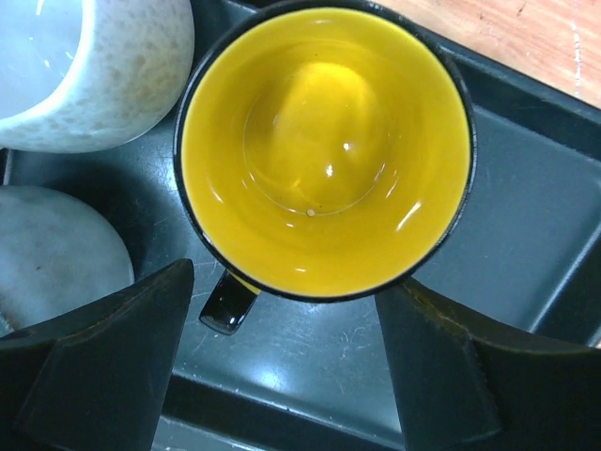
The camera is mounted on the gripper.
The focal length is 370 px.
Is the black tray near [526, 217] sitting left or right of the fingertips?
The answer is right.

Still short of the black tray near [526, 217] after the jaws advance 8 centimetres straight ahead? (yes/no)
No.

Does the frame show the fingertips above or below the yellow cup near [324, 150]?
In the frame, the fingertips are below the yellow cup near [324, 150].

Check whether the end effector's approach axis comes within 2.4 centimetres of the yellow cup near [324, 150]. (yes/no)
No.

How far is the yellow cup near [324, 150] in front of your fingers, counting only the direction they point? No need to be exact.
I'd say 3 centimetres.

